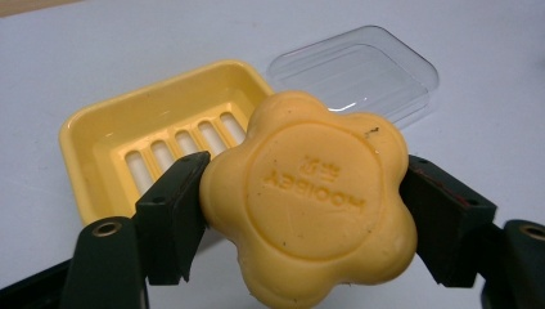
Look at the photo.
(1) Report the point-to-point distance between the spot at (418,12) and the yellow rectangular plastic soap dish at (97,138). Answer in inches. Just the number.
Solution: 13.9
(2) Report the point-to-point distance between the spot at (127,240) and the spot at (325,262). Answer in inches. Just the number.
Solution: 1.7
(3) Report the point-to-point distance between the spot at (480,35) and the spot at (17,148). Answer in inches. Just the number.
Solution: 17.3
